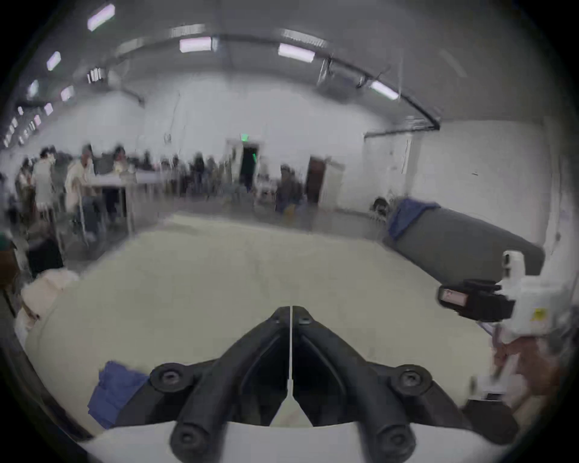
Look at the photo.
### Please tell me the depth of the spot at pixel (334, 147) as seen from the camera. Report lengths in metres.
6.8 meters

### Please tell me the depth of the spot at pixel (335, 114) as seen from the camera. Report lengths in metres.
6.3 meters

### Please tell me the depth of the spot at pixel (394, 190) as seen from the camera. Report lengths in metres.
7.0 meters

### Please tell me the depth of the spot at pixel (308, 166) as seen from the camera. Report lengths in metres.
6.9 meters

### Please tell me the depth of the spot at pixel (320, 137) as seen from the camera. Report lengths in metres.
6.5 meters

